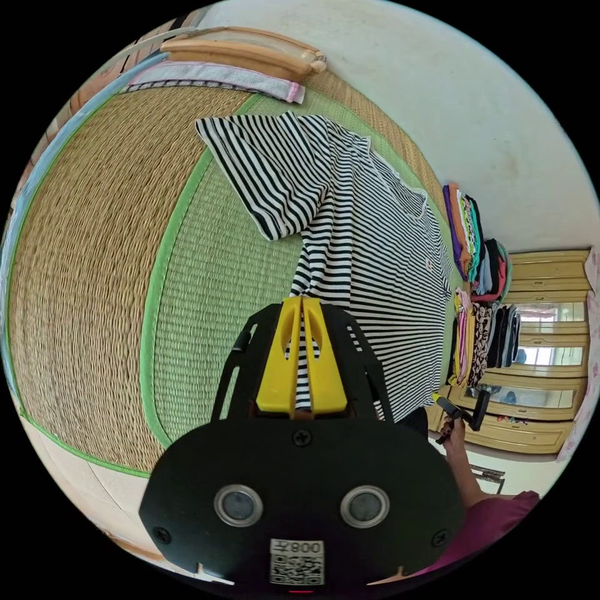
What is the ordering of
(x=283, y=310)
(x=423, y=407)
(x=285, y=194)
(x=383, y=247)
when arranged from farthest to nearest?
(x=423, y=407)
(x=383, y=247)
(x=285, y=194)
(x=283, y=310)

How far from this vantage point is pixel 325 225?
25.6 cm

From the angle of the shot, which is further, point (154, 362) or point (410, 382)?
point (410, 382)

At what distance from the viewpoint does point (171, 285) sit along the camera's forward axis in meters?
0.16

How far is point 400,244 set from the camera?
409mm

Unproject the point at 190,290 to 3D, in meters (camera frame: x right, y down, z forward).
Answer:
(-0.127, -0.016, 0.174)

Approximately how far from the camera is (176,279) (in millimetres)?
166

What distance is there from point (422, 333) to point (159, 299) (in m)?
0.65

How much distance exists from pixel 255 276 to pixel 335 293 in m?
0.12

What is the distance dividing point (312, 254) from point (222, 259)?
0.400 feet

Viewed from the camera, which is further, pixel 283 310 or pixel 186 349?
pixel 186 349

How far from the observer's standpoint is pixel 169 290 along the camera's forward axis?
0.16m

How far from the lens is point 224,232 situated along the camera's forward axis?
0.19 metres

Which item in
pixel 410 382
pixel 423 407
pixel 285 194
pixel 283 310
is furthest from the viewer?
pixel 423 407

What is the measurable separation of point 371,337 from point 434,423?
2.55 metres

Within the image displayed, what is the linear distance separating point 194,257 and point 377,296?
33.2cm

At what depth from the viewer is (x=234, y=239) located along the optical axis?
7.94 inches

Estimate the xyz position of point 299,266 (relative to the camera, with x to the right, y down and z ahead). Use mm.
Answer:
(-5, -54, 245)

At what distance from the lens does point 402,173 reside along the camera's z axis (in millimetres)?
460

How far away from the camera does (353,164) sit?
0.32 meters

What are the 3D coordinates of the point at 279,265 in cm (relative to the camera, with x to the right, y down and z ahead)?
(-3.3, -5.4, 23.5)

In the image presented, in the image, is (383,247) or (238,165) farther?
(383,247)

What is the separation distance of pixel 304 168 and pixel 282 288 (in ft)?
0.72
